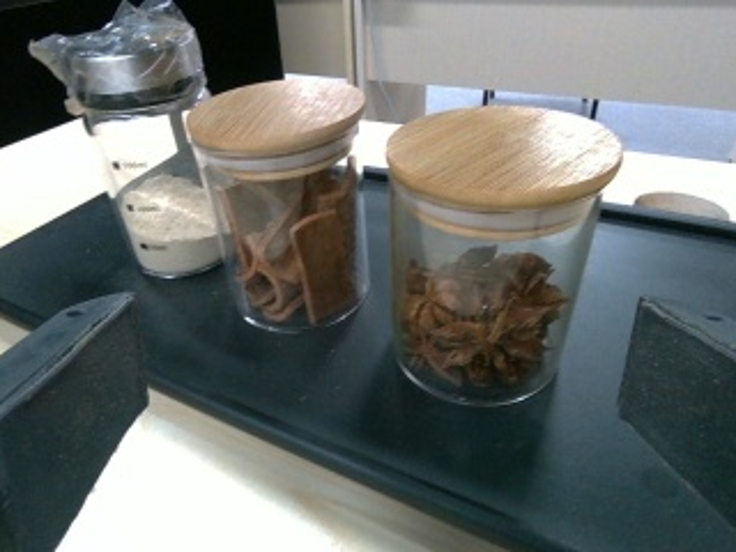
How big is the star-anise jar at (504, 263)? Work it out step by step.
True size: about 10.2 cm
Endpoints: (504, 106), (504, 403)
Apparent size = 403 - 106 = 297 px
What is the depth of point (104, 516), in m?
0.164
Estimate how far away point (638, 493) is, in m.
0.147
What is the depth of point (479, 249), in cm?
14.2
